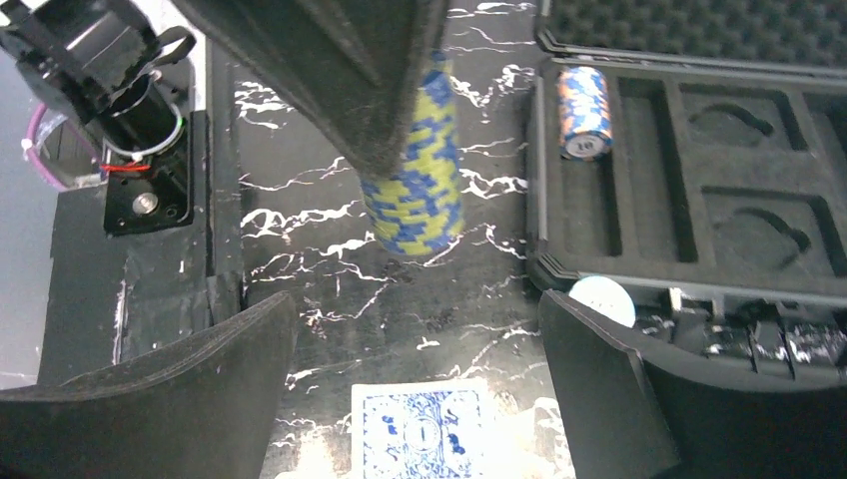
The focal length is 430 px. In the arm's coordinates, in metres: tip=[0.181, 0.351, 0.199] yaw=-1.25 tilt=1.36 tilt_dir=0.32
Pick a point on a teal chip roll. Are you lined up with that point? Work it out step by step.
Teal chip roll: pixel (583, 90)
Going straight down, the gripper lands at: (415, 383)
Error right in the picture ≈ 0.133 m
Error up in the picture ≈ 0.212 m
Picture right, in the arm's axes = (cos(yaw), sin(yaw)) = (cos(-1.25), sin(-1.25)) = (0.315, -0.949)
Picture up, in the arm's axes = (-sin(yaw), cos(yaw)) = (0.949, 0.315)
Move = error right · picture right + error up · picture up = 0.133 · (0.315, -0.949) + 0.212 · (0.949, 0.315) = (0.243, -0.059) m
Target = tip + move = (0.181, 0.351) + (0.243, -0.059) = (0.424, 0.292) m
Distance to move = √(0.243² + (-0.059)²) = 0.250 m
Lined up (within 0.02 m)? 0.250 ≥ 0.02, so no
